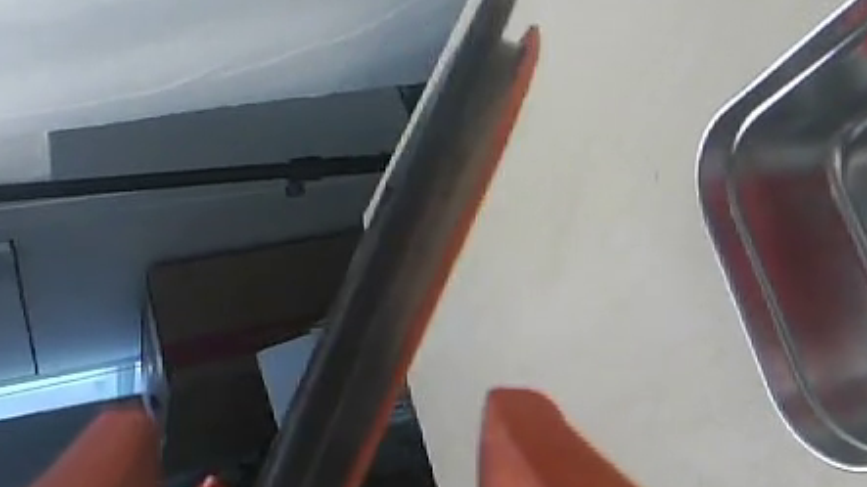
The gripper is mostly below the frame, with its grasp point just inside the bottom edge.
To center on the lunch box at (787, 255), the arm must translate right.
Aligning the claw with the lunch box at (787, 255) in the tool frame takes 20 cm right and 8 cm down.
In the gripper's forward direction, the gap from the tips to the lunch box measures 27 cm.
